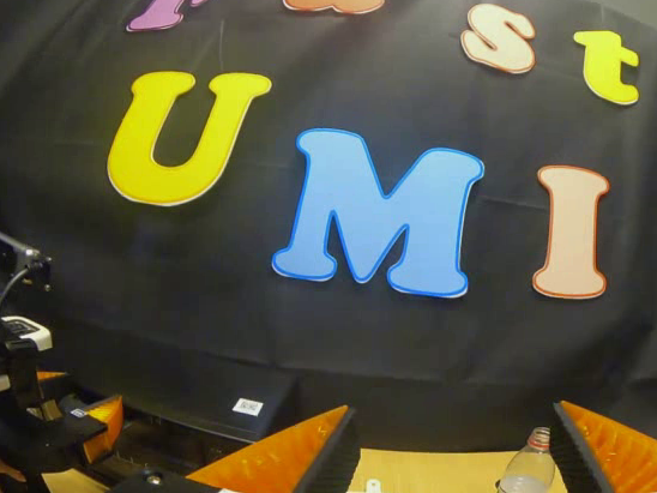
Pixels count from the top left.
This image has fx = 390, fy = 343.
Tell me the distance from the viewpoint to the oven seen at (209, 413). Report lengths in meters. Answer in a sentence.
The camera is separated from the oven seen at (209, 413) by 0.344 meters.
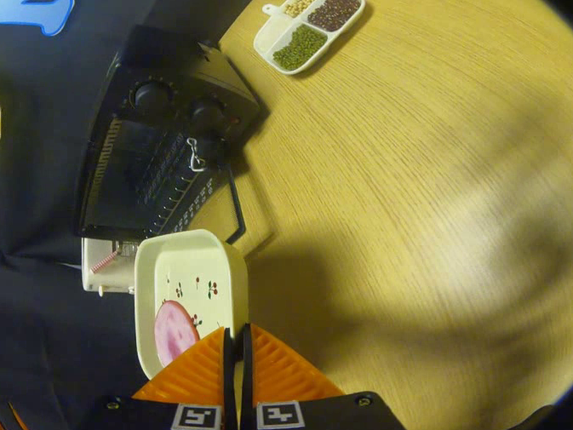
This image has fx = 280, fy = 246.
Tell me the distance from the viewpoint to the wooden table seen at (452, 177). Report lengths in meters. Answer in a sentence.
The camera is separated from the wooden table seen at (452, 177) by 0.157 meters.
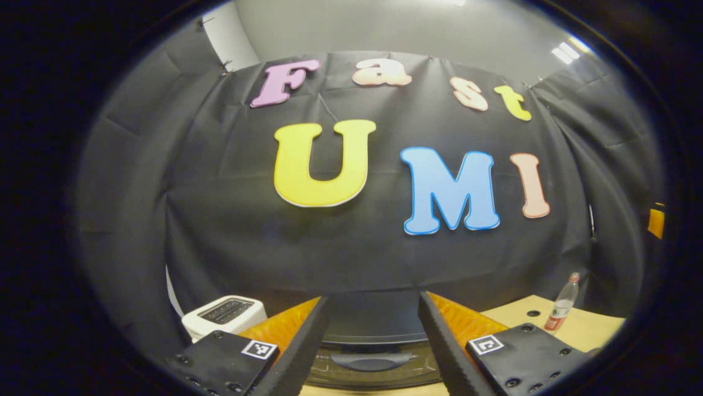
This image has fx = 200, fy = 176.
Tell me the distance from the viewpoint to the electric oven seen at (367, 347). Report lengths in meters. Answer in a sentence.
The camera is separated from the electric oven seen at (367, 347) by 0.212 meters.
